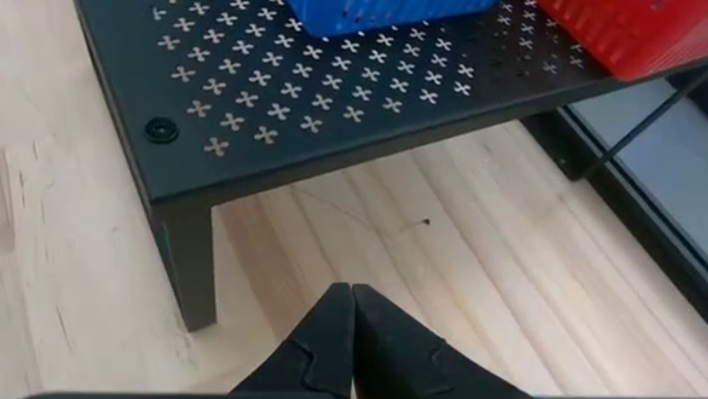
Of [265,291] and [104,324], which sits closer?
[104,324]

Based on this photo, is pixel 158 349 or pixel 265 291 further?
pixel 265 291

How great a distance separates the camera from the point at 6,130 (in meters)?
0.27

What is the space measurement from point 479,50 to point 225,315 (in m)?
0.18

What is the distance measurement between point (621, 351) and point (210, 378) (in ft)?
0.82

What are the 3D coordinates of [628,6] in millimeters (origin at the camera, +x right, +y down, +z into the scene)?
(103, -72, 185)

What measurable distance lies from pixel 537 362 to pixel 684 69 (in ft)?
0.56

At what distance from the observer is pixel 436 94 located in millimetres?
174

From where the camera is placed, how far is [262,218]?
28.3 centimetres

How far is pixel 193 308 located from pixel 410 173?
186 millimetres

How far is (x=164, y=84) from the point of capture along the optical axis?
5.70 inches

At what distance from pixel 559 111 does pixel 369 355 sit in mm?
351

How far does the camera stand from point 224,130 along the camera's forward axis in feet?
0.46

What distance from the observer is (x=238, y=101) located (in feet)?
0.49

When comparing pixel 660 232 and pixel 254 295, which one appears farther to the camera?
pixel 660 232

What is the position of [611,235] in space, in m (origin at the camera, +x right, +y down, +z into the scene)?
(0.188, 0.027, 0.352)

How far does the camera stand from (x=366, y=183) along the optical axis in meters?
0.32

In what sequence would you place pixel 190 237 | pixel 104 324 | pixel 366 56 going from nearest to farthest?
1. pixel 190 237
2. pixel 366 56
3. pixel 104 324

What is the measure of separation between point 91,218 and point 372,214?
0.562ft

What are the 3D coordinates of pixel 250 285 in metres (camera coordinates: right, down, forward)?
(-0.059, 0.049, 0.257)

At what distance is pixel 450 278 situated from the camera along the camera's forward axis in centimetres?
29.5

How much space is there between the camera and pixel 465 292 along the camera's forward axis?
0.957 ft

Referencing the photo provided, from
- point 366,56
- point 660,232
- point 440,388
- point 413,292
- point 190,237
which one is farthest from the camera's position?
point 660,232
